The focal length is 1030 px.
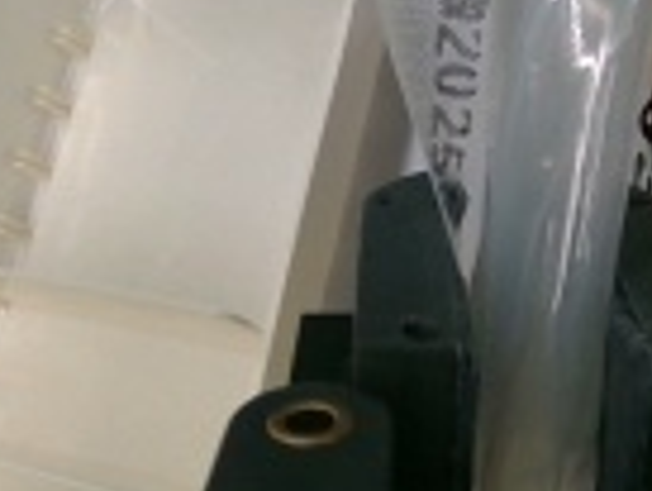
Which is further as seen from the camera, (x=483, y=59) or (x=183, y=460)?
(x=183, y=460)

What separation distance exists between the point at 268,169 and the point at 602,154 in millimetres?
280

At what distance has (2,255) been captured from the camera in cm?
37.9

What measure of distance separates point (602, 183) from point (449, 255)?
0.048 ft

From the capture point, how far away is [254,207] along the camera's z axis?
36.0cm

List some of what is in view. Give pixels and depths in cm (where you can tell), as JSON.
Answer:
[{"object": "seaweed bag", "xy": [630, 78]}, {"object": "cream tray", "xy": [35, 202], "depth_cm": 38.8}]

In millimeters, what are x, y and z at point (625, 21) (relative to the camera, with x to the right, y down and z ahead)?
(25, -19, 85)

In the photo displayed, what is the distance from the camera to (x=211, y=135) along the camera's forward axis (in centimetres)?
37.3

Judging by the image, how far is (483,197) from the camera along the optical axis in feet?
0.30

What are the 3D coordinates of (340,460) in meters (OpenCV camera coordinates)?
(0.001, 0.014, 0.069)

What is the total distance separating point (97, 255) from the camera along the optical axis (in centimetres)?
37.6

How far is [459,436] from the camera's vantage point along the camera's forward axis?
0.08 meters

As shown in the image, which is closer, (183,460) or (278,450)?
(278,450)

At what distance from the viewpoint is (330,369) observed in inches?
3.59

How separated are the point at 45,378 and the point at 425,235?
11.69 inches

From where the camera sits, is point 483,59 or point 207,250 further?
point 207,250

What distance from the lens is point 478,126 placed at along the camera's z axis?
92 millimetres
